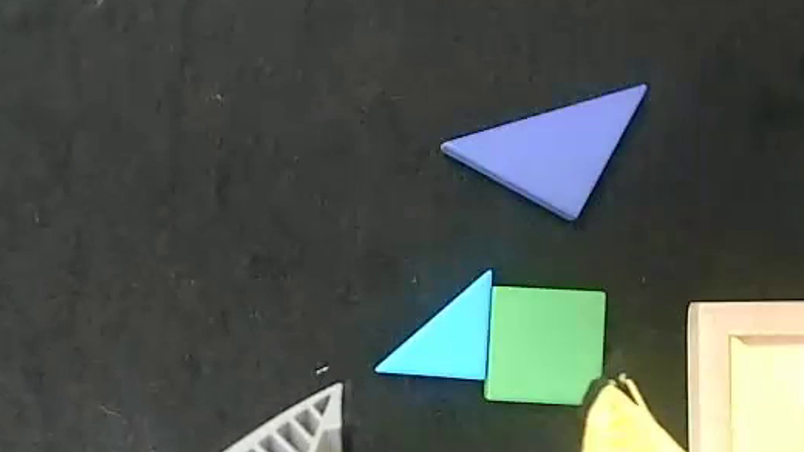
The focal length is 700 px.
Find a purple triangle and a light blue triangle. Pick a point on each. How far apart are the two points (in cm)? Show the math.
Purple triangle: at (551, 149), depth ≈ 21.3 cm
Light blue triangle: at (444, 342), depth ≈ 21.2 cm
Offset across the image ≈ 6.7 cm
Depth offset = 21.3 − 21.2 = 0.1 cm
Distance = √(offset across the image² + depth offset²) = √(6.7² + 0.1²) = 6.7 cm
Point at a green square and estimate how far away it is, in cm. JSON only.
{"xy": [545, 345], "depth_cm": 21.1}
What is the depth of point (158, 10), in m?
0.22
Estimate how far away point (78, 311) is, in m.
0.22
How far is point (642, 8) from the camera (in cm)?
22.1
